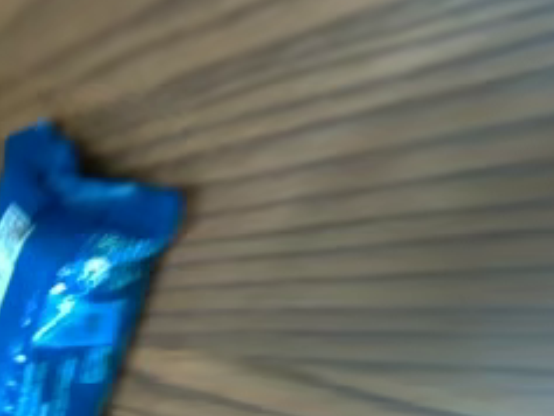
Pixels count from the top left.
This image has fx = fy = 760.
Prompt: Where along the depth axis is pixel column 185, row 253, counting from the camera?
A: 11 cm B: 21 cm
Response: B

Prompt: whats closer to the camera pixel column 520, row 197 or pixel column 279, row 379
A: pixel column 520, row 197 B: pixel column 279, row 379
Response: A

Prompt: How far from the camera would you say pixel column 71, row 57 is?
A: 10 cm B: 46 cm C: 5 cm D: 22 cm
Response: D

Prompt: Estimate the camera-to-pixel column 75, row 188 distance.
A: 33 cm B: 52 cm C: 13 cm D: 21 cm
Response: D

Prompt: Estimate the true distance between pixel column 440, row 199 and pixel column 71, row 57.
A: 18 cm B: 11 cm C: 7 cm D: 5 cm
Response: B

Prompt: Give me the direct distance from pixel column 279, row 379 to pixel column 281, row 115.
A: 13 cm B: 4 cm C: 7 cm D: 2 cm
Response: C

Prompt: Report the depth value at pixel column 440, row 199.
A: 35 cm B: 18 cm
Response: B

